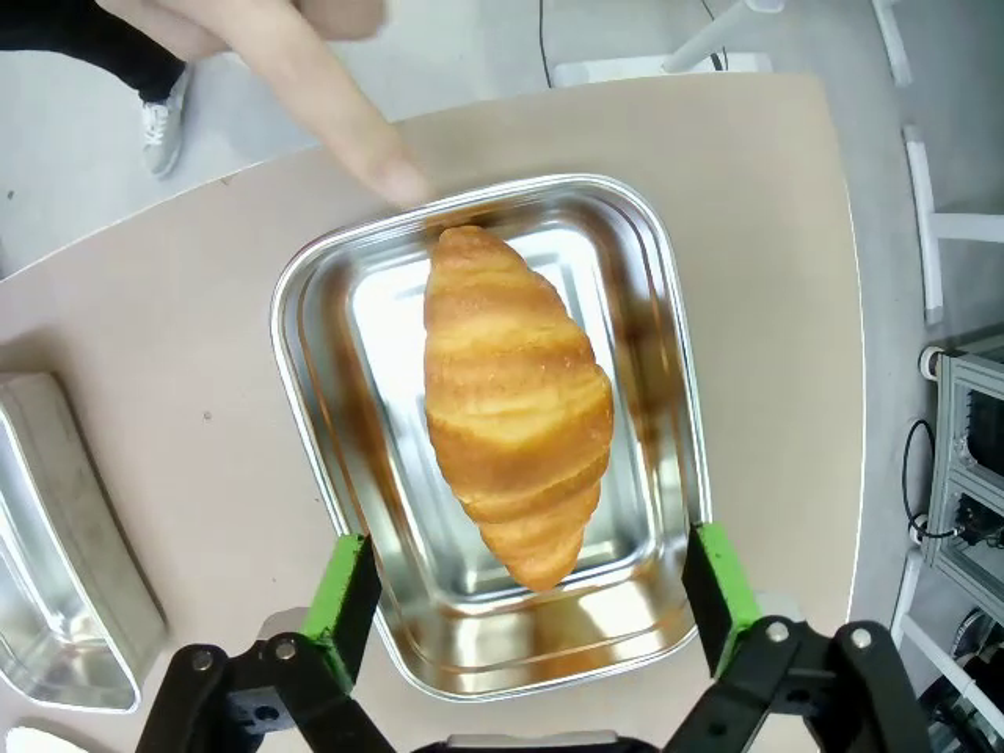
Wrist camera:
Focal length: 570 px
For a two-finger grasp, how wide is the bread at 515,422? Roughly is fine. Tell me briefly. 6 cm wide.
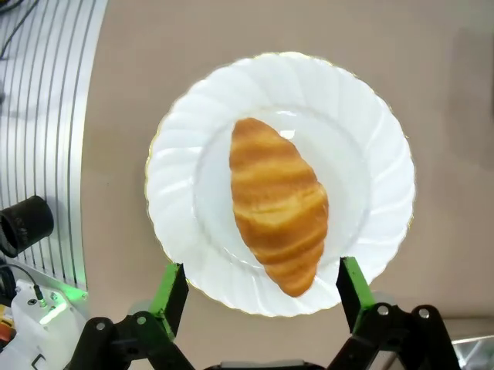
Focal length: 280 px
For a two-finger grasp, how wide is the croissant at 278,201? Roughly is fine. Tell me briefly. 7 cm wide.
